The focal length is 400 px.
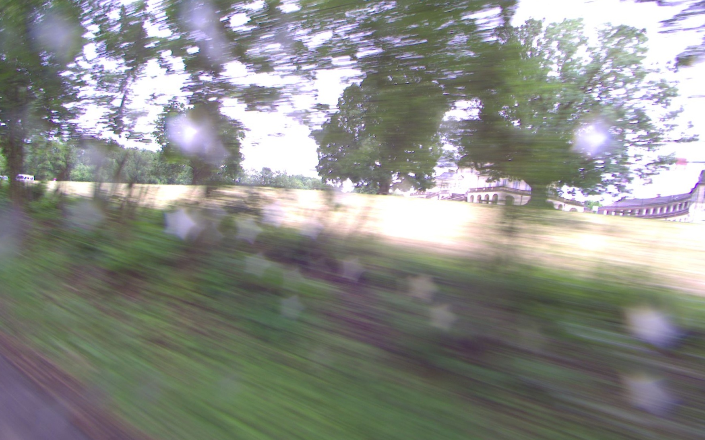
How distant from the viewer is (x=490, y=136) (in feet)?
12.7

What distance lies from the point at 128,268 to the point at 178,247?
1.31 meters

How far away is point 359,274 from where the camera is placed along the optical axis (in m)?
6.63

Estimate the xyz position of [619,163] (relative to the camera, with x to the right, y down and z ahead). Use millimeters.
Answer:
(30408, -6214, 44314)

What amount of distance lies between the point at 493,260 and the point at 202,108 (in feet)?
14.2

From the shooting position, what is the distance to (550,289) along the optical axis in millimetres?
5248

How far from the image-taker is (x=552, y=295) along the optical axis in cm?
525

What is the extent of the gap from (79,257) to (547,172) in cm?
818

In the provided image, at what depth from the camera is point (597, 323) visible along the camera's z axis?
4.77 metres

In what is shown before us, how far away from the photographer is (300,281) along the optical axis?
6.35m

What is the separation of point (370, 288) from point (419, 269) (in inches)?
34.5

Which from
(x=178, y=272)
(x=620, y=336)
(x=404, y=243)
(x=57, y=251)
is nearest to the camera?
(x=620, y=336)

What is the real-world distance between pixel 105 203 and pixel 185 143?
11.1 ft

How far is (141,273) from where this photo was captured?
6.16 meters

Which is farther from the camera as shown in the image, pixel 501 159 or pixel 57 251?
pixel 57 251

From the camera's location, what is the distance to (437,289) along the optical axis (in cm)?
562

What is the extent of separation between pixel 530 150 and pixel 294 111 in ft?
10.6

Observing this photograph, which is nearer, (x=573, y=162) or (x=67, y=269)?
(x=573, y=162)

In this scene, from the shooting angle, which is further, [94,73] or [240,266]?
[94,73]

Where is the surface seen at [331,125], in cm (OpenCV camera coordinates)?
(-45, -204, 897)

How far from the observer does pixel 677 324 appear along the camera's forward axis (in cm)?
487

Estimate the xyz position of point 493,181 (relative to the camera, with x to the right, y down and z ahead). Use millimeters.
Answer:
(1333, -351, 3723)

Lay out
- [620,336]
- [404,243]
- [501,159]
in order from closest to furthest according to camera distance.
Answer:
1. [501,159]
2. [620,336]
3. [404,243]
